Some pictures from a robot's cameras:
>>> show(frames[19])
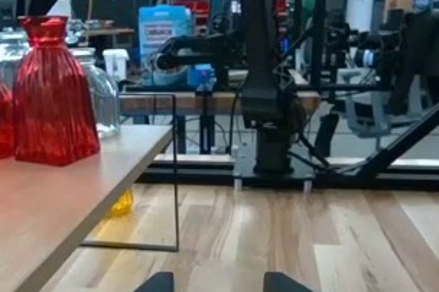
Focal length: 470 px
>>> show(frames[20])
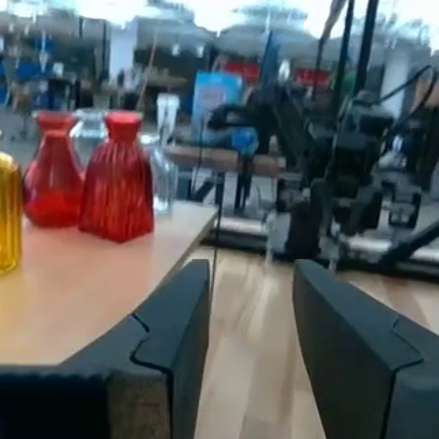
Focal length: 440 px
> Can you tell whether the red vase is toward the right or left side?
left
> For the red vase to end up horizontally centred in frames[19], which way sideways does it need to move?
right
